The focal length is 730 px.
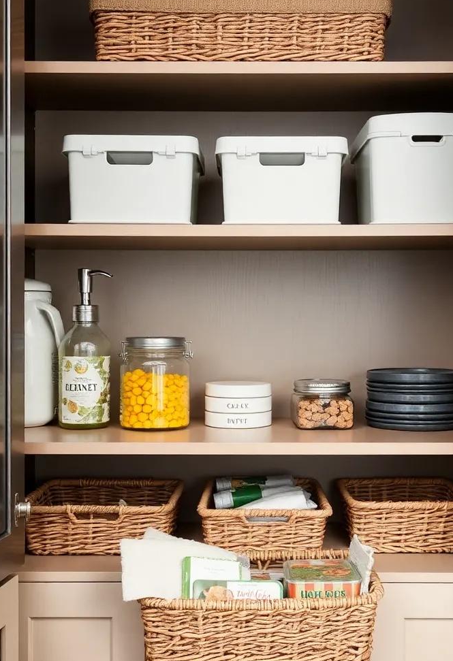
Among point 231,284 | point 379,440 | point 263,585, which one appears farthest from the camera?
point 231,284

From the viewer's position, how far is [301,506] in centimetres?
151

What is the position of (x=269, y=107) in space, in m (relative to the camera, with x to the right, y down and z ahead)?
(0.10, -0.54, 1.76)

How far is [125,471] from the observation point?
181 cm

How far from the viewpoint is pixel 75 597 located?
1.40 m

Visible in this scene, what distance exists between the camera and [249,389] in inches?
62.2

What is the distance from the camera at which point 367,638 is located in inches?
48.6

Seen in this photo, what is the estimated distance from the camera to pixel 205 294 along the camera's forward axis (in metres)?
1.81

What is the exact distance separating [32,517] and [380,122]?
1081 millimetres

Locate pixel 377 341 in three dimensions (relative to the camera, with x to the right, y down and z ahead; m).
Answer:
(0.37, 0.03, 1.81)

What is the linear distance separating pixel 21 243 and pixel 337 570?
82 cm

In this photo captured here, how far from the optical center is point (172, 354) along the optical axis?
159cm

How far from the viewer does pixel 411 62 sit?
1.45 metres

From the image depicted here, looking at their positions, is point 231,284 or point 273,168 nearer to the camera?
point 273,168

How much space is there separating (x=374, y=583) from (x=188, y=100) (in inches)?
44.0

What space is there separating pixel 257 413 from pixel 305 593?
17.5 inches

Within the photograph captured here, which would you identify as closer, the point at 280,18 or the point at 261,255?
the point at 280,18

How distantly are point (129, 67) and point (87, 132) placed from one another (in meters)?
0.37

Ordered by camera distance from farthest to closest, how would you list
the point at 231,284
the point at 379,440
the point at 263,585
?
the point at 231,284
the point at 379,440
the point at 263,585

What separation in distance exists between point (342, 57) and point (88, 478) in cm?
111

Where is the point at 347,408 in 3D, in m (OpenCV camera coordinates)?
(0.26, 0.17, 1.60)

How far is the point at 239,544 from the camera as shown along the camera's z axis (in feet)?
4.81

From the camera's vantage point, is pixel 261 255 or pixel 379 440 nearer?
pixel 379 440
